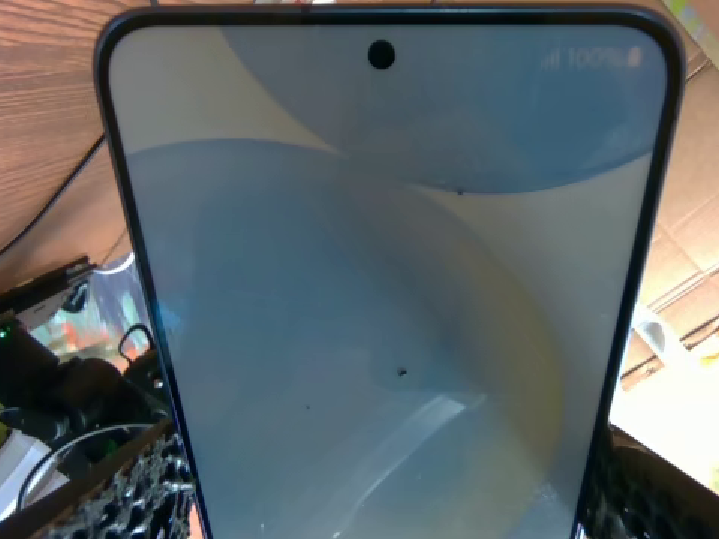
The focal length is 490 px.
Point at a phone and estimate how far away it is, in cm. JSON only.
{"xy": [388, 163], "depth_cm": 6.5}
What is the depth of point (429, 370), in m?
0.08
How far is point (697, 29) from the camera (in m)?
0.72
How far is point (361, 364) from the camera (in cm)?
7.7
